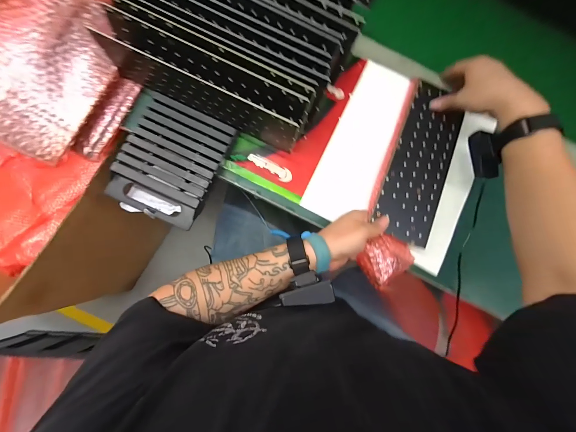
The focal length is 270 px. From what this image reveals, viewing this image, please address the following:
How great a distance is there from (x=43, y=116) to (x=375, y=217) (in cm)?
48.1

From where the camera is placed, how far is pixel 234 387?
0.652 ft

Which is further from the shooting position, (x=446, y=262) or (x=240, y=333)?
(x=446, y=262)

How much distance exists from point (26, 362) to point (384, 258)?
1151mm

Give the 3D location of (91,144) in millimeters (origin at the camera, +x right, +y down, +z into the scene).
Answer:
(-293, -106, 401)

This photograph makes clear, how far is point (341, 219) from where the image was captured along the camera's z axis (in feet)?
1.290

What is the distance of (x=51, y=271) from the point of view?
604 mm

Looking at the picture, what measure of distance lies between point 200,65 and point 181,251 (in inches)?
27.33

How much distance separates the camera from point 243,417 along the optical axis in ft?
0.585

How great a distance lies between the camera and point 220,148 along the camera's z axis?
408mm

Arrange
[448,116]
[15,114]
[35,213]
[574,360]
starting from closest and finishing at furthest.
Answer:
[574,360] < [15,114] < [448,116] < [35,213]

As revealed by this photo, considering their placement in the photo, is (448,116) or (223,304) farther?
(448,116)

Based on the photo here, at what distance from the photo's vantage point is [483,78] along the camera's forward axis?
37.3cm

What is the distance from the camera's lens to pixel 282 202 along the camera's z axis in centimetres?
44.6

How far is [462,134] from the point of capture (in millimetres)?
446

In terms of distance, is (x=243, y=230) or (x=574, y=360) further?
(x=243, y=230)

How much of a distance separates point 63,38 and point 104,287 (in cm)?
66.9

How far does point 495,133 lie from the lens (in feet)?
1.203

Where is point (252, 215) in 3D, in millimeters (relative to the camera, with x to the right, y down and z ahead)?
(-77, 0, 584)

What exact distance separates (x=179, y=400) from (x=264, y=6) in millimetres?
447

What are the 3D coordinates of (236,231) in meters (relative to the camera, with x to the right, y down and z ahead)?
(-0.109, 0.033, 0.572)

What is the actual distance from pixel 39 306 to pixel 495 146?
938 mm

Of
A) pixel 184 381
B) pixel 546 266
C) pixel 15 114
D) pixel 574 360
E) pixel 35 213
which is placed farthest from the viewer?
pixel 35 213
